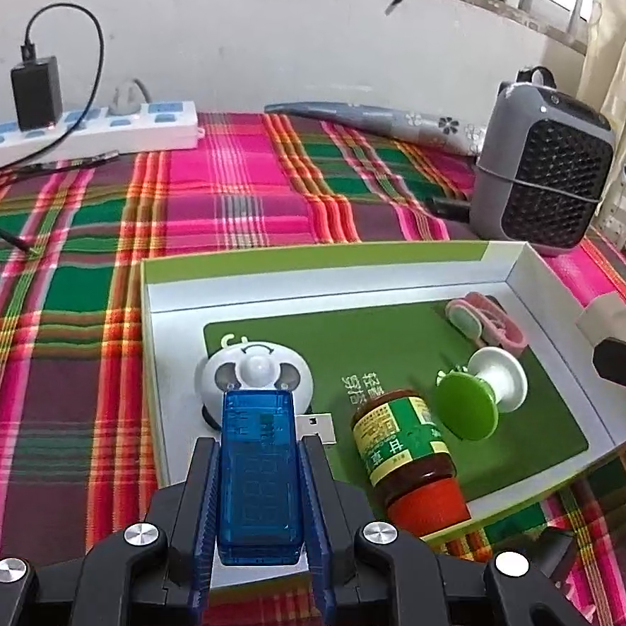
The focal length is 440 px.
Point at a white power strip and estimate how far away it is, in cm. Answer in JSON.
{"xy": [158, 126], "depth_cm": 34.4}
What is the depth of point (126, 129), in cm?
33.9
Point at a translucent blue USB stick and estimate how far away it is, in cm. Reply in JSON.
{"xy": [261, 509], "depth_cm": 10.5}
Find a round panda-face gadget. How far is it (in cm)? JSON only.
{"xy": [249, 365], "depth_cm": 16.8}
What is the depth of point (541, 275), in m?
0.23
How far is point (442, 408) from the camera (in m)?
0.18
